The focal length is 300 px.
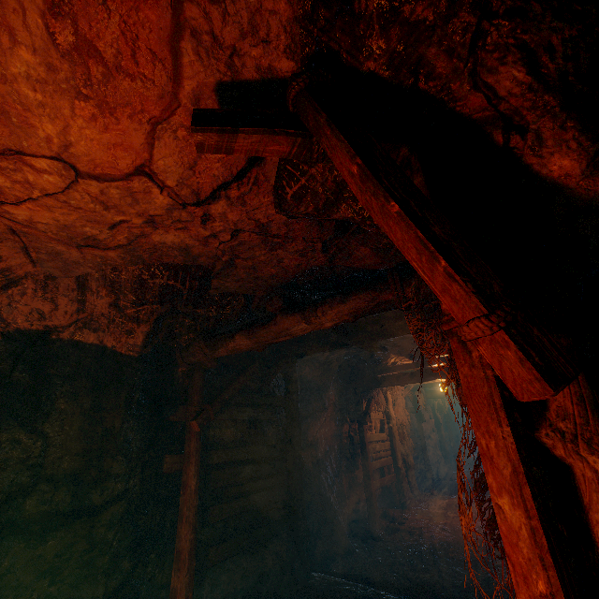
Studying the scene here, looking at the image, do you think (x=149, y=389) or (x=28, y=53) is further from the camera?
(x=149, y=389)

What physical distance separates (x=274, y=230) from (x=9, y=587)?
4.78 meters

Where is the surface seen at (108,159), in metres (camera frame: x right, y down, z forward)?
(-1.38, -1.01, 2.15)

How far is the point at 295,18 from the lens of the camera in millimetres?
1591

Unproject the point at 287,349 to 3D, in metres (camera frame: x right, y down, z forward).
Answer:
(-0.25, 1.06, 6.36)

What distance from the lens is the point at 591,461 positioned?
101cm

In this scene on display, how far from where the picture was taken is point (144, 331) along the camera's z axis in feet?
13.7

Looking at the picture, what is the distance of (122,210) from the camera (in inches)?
106

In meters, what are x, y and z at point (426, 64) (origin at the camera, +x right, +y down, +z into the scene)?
(0.63, -1.18, 1.50)

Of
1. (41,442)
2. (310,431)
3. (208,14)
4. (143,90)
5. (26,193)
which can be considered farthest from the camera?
(310,431)

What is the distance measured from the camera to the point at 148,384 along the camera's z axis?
15.1 feet

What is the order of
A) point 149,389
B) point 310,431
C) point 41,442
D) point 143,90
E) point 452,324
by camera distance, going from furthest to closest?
point 310,431 > point 149,389 > point 41,442 > point 143,90 > point 452,324

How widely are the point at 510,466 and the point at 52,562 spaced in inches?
203

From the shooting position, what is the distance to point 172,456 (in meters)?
4.47

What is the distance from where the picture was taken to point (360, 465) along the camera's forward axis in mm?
9648

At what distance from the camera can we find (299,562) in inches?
220

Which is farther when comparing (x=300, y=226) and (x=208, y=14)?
(x=300, y=226)

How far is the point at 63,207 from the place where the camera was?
2.59 metres

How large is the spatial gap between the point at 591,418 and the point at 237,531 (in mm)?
6138

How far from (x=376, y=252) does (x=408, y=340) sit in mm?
4921

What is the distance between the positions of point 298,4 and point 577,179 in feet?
5.27

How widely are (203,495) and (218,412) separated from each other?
1.41m

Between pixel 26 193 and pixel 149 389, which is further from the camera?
pixel 149 389
